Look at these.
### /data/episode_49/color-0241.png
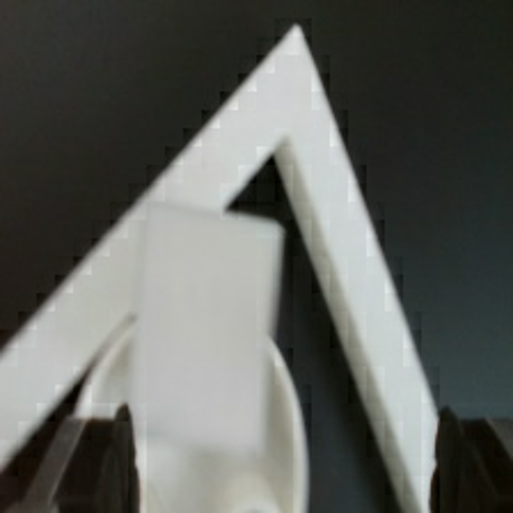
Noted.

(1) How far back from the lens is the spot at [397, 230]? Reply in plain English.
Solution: The estimated depth of the spot at [397, 230] from the camera is 7.6 in.
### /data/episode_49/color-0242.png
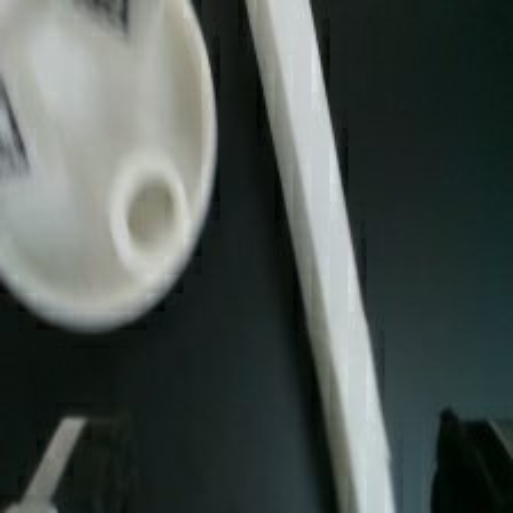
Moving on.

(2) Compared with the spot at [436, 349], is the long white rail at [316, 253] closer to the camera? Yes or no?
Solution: Yes
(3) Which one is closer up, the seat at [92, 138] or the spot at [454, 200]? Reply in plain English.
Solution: From the camera's viewpoint, the closer of the seat at [92, 138] and the spot at [454, 200] is the seat at [92, 138].
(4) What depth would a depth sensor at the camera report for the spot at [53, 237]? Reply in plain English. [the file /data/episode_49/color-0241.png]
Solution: From the lens, the spot at [53, 237] is about 6.4 in away.
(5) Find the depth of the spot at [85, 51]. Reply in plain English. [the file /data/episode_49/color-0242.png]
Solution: The spot at [85, 51] appears at a camera distance of 6.5 in.
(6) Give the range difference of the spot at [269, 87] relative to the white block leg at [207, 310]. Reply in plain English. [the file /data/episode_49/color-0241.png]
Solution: The difference in camera distance, the spot at [269, 87] minus the white block leg at [207, 310], is 1.7 in.
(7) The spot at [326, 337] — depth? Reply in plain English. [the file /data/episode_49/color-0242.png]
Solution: The spot at [326, 337] appears at a camera distance of 7.6 in.
